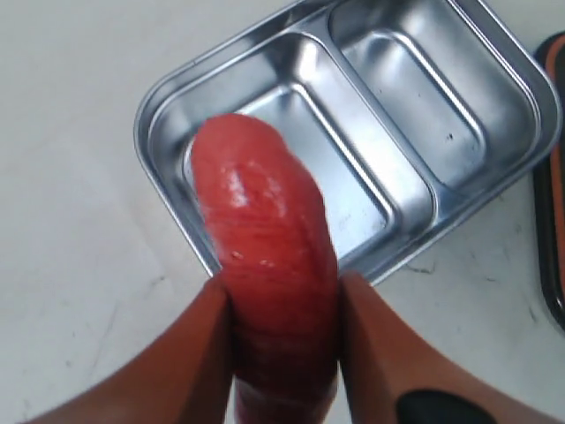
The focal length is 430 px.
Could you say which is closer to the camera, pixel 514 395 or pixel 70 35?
pixel 514 395

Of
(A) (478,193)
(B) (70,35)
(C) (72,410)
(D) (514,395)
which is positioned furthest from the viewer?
(B) (70,35)

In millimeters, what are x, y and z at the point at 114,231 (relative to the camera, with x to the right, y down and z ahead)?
(-103, 24, 269)

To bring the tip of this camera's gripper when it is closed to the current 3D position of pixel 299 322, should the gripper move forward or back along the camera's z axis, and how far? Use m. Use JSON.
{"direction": "back", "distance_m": 0.031}

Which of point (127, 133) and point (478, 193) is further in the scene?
point (127, 133)

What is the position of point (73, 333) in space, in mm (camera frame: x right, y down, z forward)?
(-119, 81, 252)

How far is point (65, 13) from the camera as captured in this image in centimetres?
30.4

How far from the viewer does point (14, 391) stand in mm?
242

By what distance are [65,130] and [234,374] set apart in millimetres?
259

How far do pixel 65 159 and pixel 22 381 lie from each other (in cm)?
13.0

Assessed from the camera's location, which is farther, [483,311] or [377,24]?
[377,24]

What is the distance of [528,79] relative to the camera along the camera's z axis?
0.26 metres

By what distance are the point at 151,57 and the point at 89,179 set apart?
94 mm

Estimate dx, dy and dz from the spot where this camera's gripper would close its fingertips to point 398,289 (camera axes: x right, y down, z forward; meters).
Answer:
(0.072, 0.029, 0.156)

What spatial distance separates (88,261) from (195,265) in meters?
0.06

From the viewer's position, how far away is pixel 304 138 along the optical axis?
0.29 meters

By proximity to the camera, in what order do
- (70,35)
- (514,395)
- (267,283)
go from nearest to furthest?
(267,283) < (514,395) < (70,35)

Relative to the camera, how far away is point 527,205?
0.30m

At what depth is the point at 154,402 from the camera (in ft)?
0.21

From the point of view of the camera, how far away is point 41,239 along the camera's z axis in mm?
264

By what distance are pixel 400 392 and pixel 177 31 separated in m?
0.29

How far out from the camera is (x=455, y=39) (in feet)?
0.95

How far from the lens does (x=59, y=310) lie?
10.03 inches

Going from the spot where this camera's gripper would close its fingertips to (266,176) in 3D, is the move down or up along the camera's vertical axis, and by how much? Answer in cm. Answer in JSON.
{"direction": "up", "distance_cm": 3.5}

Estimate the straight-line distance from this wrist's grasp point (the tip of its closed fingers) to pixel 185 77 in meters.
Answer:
0.16

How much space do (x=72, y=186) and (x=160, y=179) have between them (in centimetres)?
8.6

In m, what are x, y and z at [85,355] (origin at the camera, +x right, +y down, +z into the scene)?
(-0.111, 0.093, 0.250)
